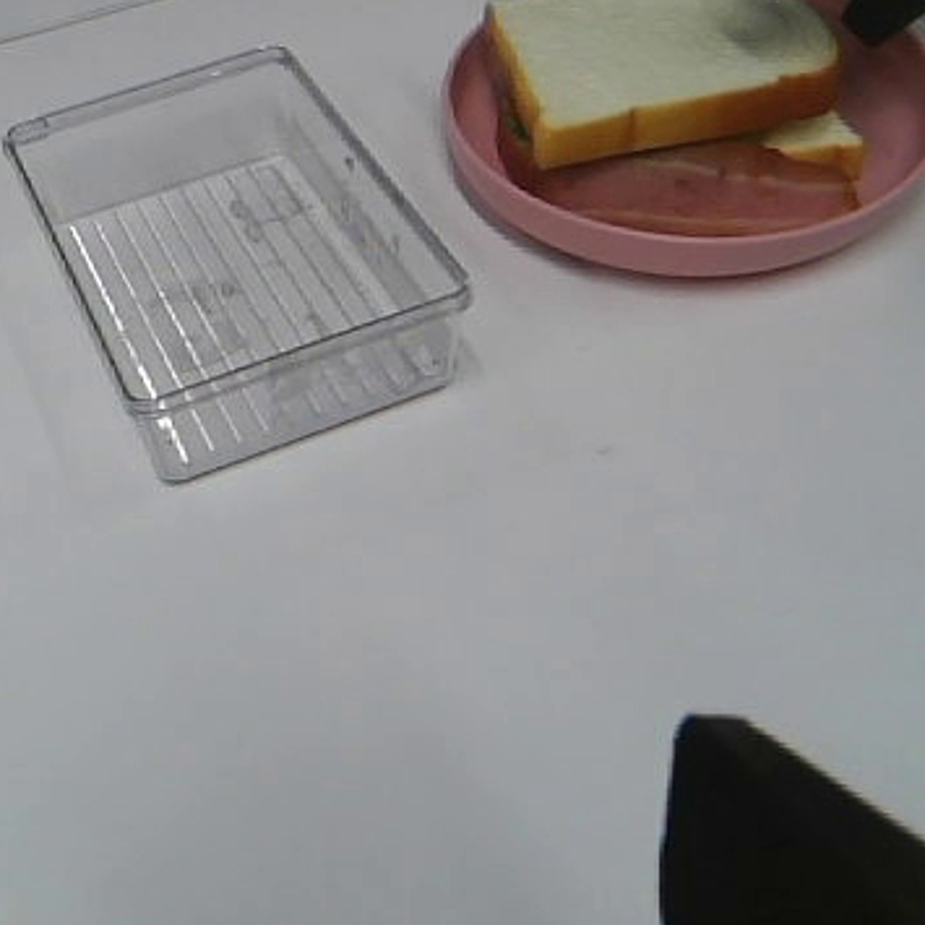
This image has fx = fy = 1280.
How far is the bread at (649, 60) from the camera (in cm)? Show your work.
True size ≈ 13.3 cm
Edge pixels: (508, 86), (829, 29)
Size in the image = √((829 - 508)² + (86 - 29)²) = 326 px
Distance = focal length × true size / size in the image = 1280 × 13.3 / 326 = 52.2 cm
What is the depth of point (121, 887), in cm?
37.6
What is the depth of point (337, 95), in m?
0.633
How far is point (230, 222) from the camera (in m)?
0.575
